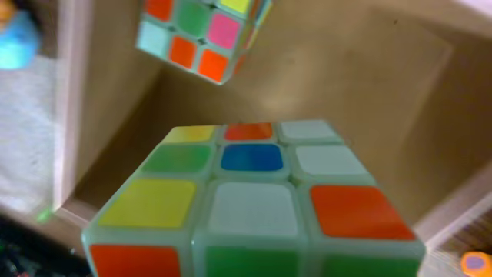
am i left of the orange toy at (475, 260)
yes
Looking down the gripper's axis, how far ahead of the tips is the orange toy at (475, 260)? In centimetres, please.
8.5
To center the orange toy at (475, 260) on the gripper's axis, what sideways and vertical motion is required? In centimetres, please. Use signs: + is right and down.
20.5, 11.9
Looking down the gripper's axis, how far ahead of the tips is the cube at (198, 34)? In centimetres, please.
7.5
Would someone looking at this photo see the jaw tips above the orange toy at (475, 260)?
yes
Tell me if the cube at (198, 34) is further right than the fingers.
no
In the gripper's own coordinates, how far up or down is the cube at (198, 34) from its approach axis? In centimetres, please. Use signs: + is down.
-6.6
